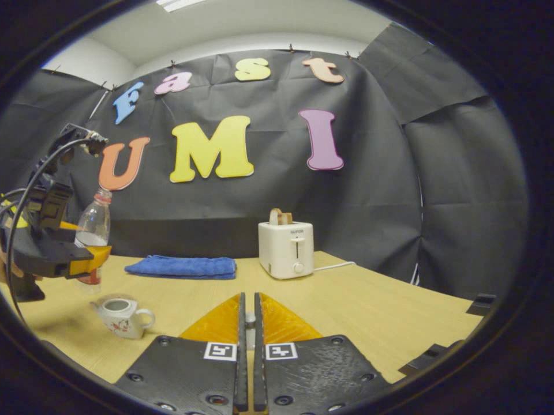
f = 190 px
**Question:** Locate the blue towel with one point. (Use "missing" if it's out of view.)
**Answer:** [182, 268]

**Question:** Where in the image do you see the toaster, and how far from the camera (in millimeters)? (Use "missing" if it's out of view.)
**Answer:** [286, 248], 475 mm

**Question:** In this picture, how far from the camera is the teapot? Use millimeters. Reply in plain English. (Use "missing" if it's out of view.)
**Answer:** In camera coordinates, the teapot has a depth of 140 mm.

